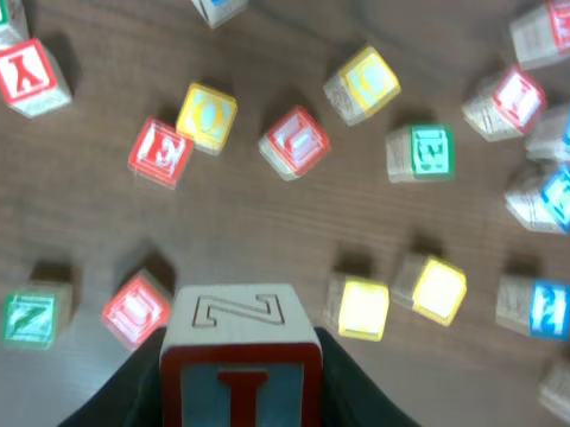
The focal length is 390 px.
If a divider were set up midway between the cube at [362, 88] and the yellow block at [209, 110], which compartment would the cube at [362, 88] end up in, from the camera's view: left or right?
Right
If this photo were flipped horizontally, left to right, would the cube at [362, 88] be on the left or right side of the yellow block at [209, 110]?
Left
